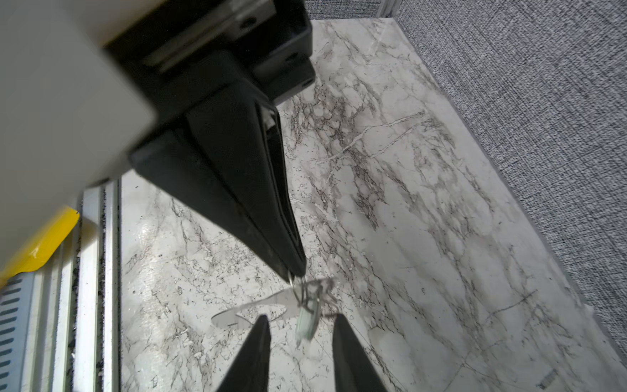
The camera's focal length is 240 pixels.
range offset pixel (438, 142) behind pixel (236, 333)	21.7 cm
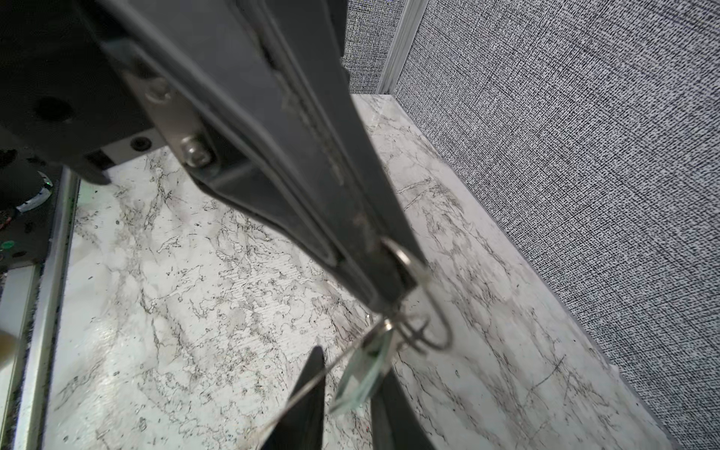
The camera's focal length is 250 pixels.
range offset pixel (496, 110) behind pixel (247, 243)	18.4 cm
